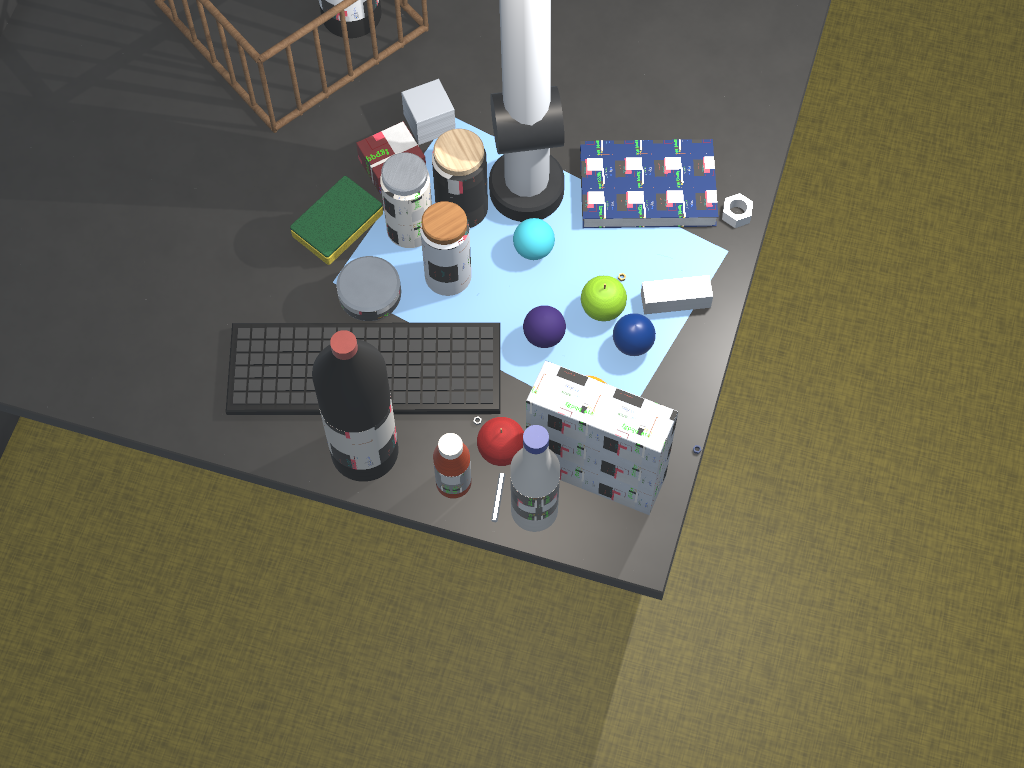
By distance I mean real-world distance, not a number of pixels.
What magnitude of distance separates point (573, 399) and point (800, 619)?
931mm

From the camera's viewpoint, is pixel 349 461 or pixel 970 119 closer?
pixel 349 461

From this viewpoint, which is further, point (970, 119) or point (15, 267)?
point (970, 119)

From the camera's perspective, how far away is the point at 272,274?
2.441 m

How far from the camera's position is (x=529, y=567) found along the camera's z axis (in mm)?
2938

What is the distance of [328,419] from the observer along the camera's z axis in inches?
85.10

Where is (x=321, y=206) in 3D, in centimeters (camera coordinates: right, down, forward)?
(-26.1, -24.3, 245.5)

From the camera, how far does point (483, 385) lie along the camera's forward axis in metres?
2.348

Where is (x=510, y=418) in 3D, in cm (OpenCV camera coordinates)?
(-0.2, 4.4, 230.2)

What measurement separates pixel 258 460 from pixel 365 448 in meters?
0.183

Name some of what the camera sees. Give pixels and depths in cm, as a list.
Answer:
- ball (634,334): 233.8 cm

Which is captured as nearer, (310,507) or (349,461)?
(349,461)

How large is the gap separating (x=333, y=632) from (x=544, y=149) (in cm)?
94.4

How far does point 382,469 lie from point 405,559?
675 mm

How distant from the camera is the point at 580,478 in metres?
2.275

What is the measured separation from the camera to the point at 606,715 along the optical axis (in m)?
2.832

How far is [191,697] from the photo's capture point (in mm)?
2847

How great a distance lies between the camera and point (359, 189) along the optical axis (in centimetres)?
246.6
